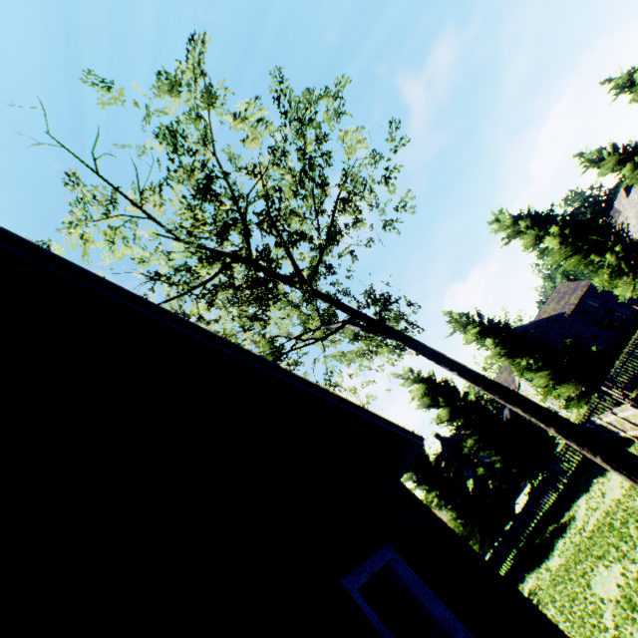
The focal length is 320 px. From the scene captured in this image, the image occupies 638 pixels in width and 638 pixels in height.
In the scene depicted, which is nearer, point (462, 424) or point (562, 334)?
point (462, 424)

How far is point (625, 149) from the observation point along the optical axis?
2503 centimetres

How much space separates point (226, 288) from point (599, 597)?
53.8 ft

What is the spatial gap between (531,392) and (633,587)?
48323 millimetres

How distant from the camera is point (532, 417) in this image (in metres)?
10.9

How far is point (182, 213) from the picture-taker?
50.0 feet

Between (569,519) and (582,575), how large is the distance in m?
5.72

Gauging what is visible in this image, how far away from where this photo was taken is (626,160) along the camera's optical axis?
24734mm

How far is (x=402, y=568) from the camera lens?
2811mm

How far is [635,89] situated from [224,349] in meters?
39.9

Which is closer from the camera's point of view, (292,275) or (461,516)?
(292,275)

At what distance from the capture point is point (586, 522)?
11.9 meters

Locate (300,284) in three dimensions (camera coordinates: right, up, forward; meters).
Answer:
(-0.86, 1.61, 14.95)

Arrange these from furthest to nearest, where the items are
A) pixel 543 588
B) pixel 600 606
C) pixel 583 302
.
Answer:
pixel 583 302 > pixel 543 588 > pixel 600 606

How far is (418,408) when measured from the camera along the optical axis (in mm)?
24734

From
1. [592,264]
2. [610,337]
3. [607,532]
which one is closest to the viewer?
[607,532]

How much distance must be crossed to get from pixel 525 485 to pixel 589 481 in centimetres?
2919

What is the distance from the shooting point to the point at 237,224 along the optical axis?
47.4ft

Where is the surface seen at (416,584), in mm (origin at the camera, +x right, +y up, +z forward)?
(830, -2269, 2725)

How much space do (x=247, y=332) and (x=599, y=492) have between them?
58.7 feet

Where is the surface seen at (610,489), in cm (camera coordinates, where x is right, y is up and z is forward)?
(1100, -645, 1204)

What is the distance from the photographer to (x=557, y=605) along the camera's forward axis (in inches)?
374

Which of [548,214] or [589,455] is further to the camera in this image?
[548,214]
